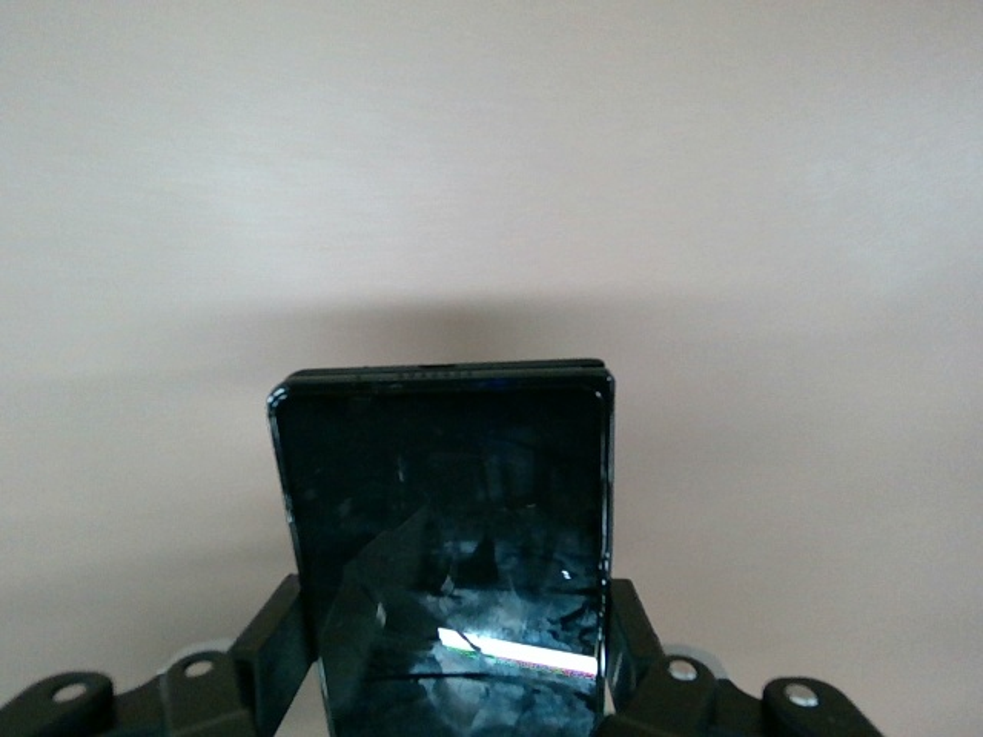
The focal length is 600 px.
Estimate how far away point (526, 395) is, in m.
0.12
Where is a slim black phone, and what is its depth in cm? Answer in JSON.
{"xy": [449, 487], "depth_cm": 13.0}
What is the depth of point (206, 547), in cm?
23.7
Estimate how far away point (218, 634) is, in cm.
24.5
